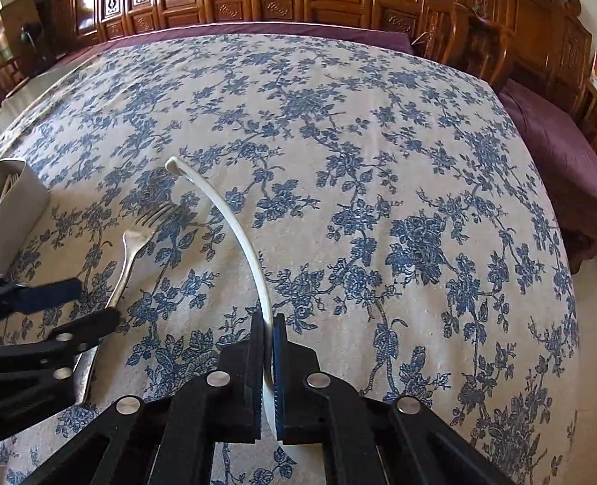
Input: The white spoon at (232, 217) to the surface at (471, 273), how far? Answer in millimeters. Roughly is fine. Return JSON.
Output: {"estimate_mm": 184}
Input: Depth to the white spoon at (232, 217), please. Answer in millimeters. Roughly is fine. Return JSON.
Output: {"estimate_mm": 128}
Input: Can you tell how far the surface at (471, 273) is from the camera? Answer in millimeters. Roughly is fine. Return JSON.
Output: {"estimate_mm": 197}
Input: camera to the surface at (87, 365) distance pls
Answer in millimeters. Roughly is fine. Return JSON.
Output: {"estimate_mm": 145}
